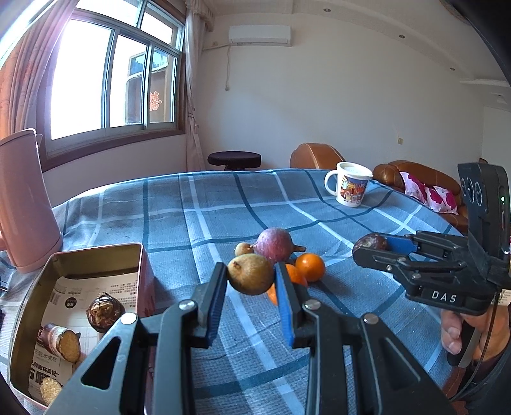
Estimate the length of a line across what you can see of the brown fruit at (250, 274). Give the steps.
Physical size: about 2.5 cm
Edges: (250, 253), (250, 295)
Size in the image = 295 - 253 = 42 px
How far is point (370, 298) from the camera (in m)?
0.192
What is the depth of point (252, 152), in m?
2.268
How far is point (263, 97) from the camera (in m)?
2.114
